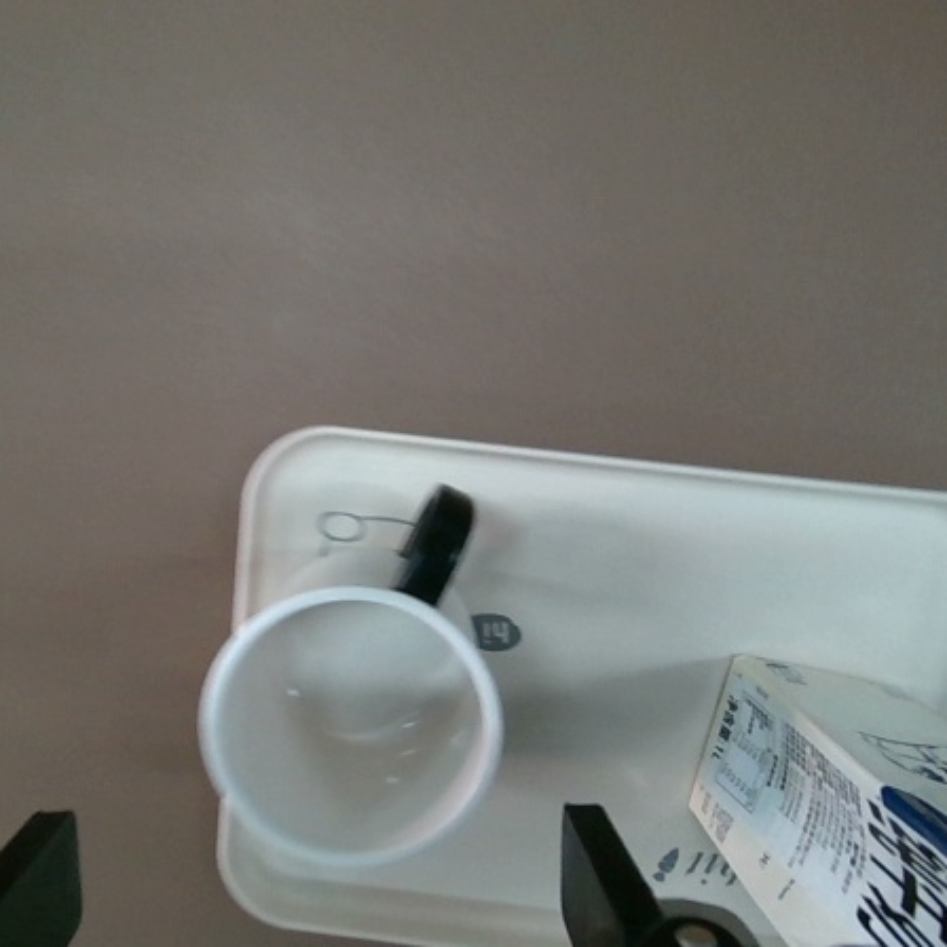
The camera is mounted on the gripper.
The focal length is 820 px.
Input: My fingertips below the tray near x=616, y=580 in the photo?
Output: Yes.
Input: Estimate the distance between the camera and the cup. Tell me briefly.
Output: 35.0 centimetres from the camera.
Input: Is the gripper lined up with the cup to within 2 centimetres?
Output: No.
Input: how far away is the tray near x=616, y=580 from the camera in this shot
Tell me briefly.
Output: 33.3 centimetres.
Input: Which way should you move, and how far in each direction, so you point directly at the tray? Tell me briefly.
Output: 10.7 centimetres right and 2.1 centimetres up, roughly.
